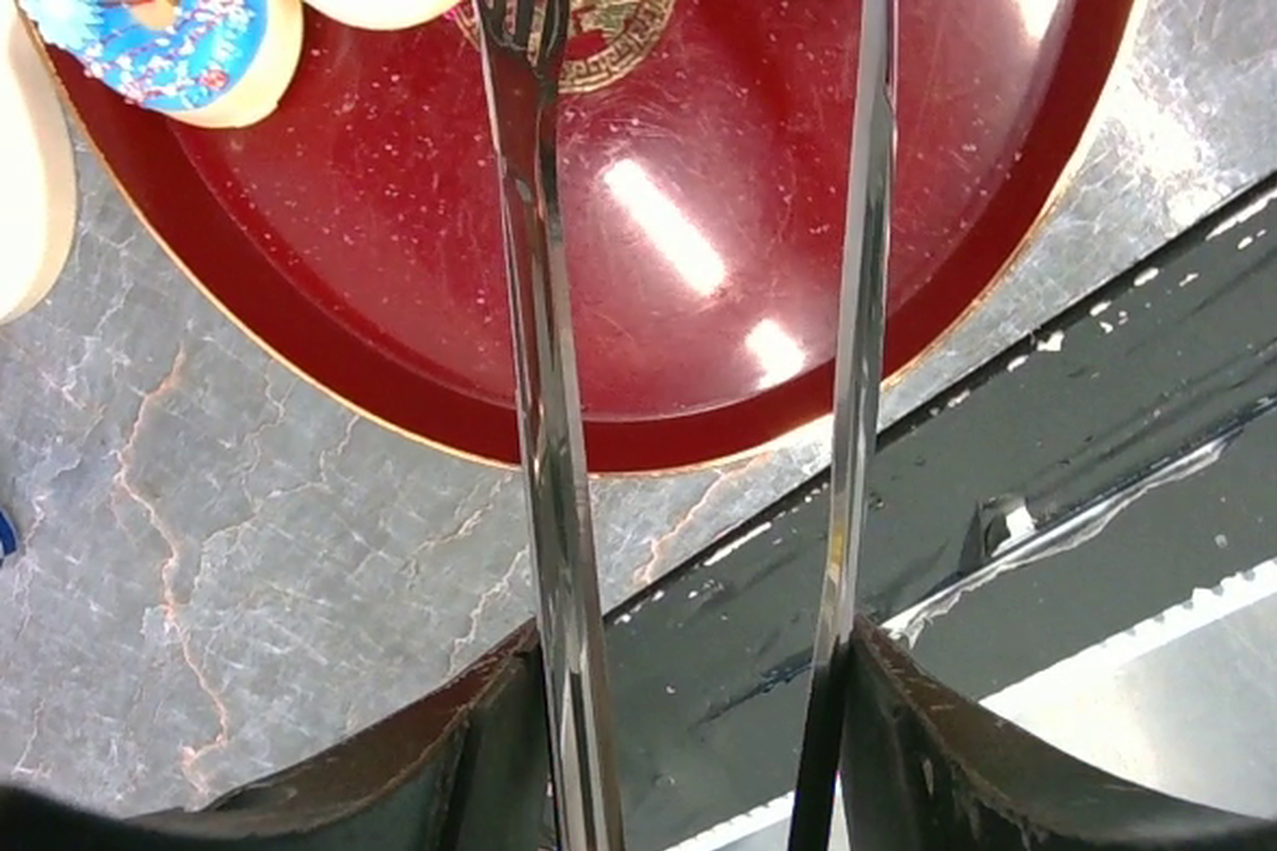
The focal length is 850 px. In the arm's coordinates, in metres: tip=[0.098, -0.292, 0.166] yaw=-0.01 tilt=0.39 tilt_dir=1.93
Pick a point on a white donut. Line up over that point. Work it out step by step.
White donut: at (35, 172)
Where the gripper would land: (764, 361)
Offset right in the picture ≈ -0.239 m
Offset up in the picture ≈ 0.057 m
Picture right, in the arm's axes = (cos(yaw), sin(yaw)) = (cos(-0.01), sin(-0.01)) = (1.000, -0.010)
Picture up, in the arm's axes = (-sin(yaw), cos(yaw)) = (0.010, 1.000)
Move = offset right × picture right + offset up × picture up = -0.239 × (1.000, -0.010) + 0.057 × (0.010, 1.000) = (-0.238, 0.059) m
Target = tip + move = (0.098, -0.292) + (-0.238, 0.059) = (-0.140, -0.233) m
Distance to move = √((-0.238)² + 0.059²) = 0.245 m
Lined up before the move (within 0.02 m)? 0.245 ≥ 0.02, so no
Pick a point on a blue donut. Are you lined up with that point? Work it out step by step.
Blue donut: at (180, 66)
Where the gripper would land: (764, 361)
Offset right in the picture ≈ -0.160 m
Offset up in the picture ≈ 0.087 m
Picture right, in the arm's axes = (cos(yaw), sin(yaw)) = (cos(-0.01), sin(-0.01)) = (1.000, -0.010)
Picture up, in the arm's axes = (-sin(yaw), cos(yaw)) = (0.010, 1.000)
Move = offset right × picture right + offset up × picture up = -0.160 × (1.000, -0.010) + 0.087 × (0.010, 1.000) = (-0.159, 0.089) m
Target = tip + move = (0.098, -0.292) + (-0.159, 0.089) = (-0.061, -0.203) m
Distance to move = √((-0.159)² + 0.089²) = 0.182 m
Lined up (within 0.02 m)? 0.182 ≥ 0.02, so no
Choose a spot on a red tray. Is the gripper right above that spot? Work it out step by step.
Red tray: at (338, 221)
Where the gripper would land: (764, 361)
Offset right in the picture ≈ -0.142 m
Offset up in the picture ≈ 0.042 m
Picture right, in the arm's axes = (cos(yaw), sin(yaw)) = (cos(-0.01), sin(-0.01)) = (1.000, -0.010)
Picture up, in the arm's axes = (-sin(yaw), cos(yaw)) = (0.010, 1.000)
Move = offset right × picture right + offset up × picture up = -0.142 × (1.000, -0.010) + 0.042 × (0.010, 1.000) = (-0.142, 0.043) m
Target = tip + move = (0.098, -0.292) + (-0.142, 0.043) = (-0.044, -0.249) m
Distance to move = √((-0.142)² + 0.043²) = 0.148 m
Lined up (within 0.02 m)? 0.148 ≥ 0.02, so no
